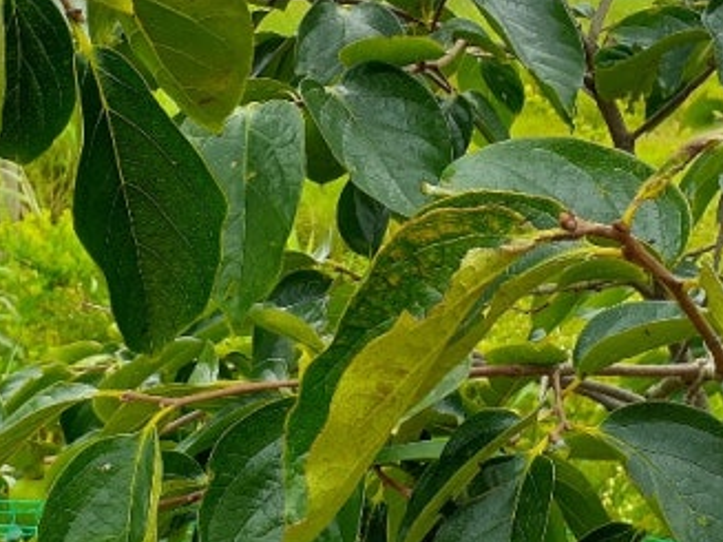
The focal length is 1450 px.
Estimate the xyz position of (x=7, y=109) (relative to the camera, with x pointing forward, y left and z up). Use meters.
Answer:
(0.73, 0.18, 0.08)

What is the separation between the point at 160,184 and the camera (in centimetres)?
70

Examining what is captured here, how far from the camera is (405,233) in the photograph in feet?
2.02

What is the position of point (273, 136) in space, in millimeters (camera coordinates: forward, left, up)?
(905, 55, 84)

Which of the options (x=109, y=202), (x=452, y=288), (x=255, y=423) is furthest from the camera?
(x=255, y=423)

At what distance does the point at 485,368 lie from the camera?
2.80 feet

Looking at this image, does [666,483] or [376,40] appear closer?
[666,483]

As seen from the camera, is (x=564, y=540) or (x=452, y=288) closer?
(x=452, y=288)

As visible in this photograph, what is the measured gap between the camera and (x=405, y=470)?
3.45 feet

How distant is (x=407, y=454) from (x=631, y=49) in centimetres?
63

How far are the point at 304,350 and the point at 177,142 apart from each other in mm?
415

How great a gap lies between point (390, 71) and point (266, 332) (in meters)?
0.31

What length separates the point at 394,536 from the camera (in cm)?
102

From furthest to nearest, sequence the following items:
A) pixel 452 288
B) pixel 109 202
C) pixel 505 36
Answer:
1. pixel 505 36
2. pixel 109 202
3. pixel 452 288

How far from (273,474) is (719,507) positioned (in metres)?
0.26

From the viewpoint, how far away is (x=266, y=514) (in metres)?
0.87

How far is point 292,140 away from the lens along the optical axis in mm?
900

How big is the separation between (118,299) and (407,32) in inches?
22.5

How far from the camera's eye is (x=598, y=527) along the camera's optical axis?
88 centimetres

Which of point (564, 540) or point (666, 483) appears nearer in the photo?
point (666, 483)

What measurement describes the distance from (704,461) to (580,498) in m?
0.15

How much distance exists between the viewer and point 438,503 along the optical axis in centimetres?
79

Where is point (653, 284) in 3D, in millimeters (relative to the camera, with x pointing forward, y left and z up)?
(819, -162, -7)
